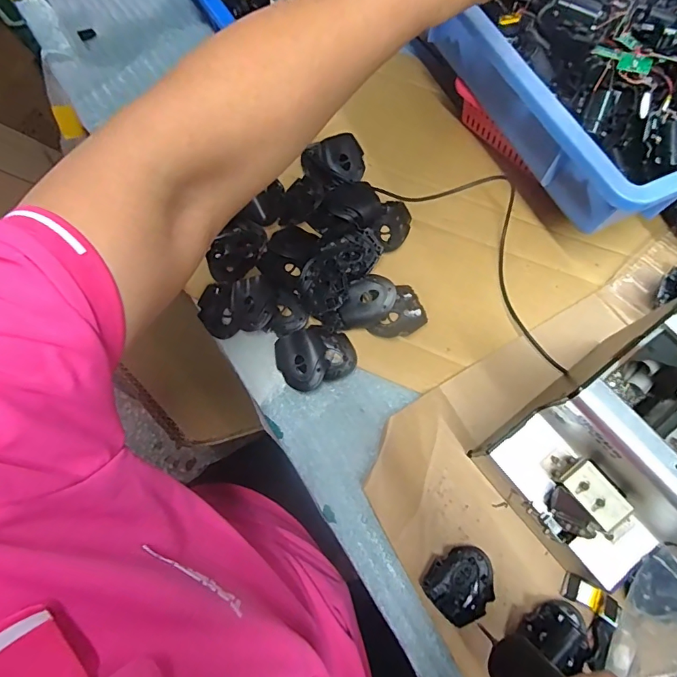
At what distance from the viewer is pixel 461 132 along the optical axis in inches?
21.16

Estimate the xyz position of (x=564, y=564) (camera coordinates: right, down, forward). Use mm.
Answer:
(197, 197, 386)

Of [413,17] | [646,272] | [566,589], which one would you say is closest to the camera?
[413,17]

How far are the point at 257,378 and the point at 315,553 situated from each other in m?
0.206

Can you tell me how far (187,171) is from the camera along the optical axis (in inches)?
9.26

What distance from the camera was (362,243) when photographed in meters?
0.460

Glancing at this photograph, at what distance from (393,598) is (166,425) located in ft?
0.858

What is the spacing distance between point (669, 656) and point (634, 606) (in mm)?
40

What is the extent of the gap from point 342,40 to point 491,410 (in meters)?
0.329

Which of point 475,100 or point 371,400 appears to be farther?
point 475,100

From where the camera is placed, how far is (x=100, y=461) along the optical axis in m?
0.212

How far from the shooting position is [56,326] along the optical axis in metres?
0.189

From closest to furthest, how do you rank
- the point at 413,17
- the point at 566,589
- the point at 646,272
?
the point at 413,17, the point at 566,589, the point at 646,272

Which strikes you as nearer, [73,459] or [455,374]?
[73,459]

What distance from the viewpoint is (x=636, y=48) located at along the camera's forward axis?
15.53 inches

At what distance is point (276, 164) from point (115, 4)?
0.554 metres

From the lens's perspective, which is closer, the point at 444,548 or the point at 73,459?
the point at 73,459

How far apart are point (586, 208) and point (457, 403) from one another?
8.33 inches

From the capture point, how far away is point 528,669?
0.876 ft

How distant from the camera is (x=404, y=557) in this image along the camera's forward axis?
402 mm

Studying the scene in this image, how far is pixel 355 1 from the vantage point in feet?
0.832

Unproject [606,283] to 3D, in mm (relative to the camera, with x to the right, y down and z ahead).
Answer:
(278, -57, 461)

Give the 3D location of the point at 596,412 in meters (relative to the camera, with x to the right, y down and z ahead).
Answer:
(0.170, 0.049, 0.293)
